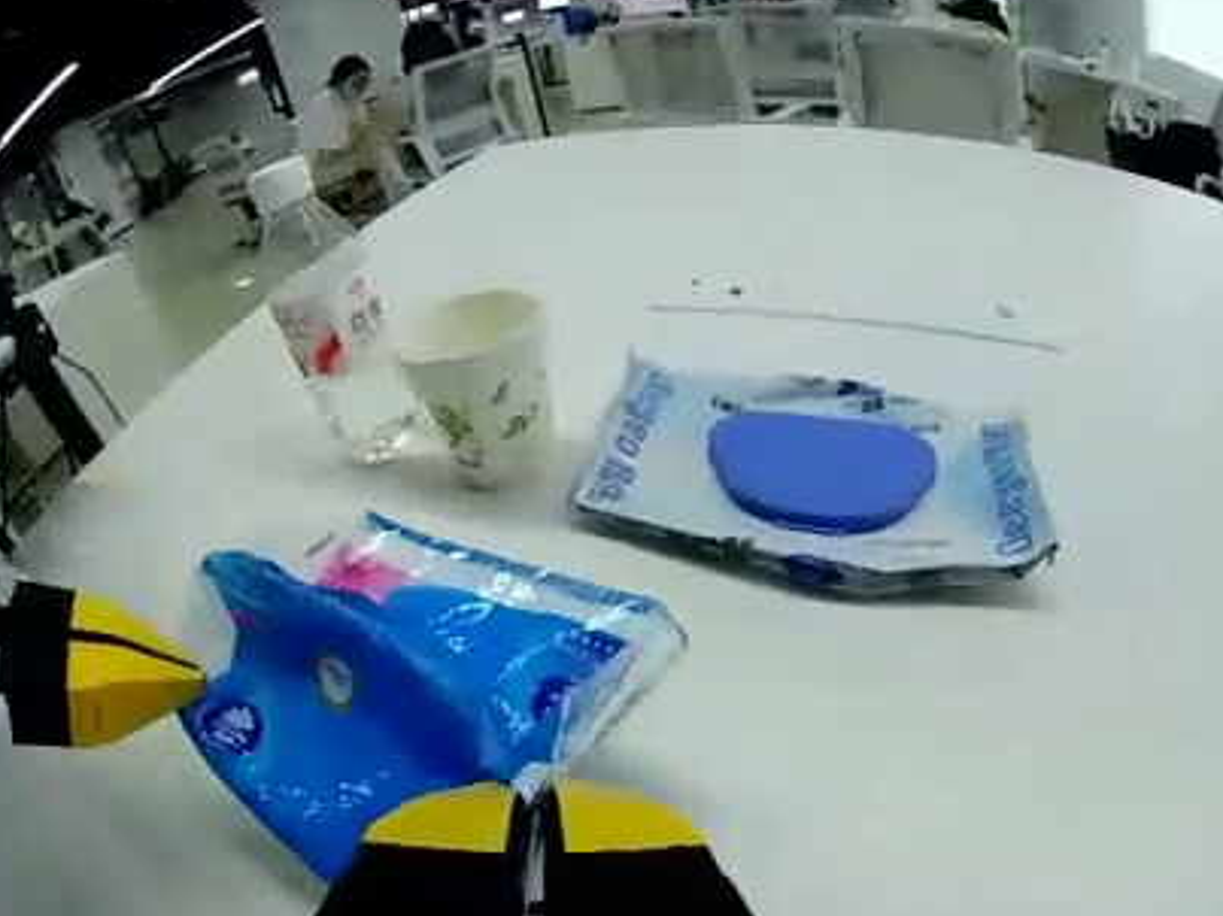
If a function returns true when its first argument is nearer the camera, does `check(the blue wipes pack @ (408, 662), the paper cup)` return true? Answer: Yes.
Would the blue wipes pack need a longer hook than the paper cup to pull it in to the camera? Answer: No.
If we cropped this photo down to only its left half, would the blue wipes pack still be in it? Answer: Yes.
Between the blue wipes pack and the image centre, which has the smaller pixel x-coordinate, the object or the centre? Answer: The object.
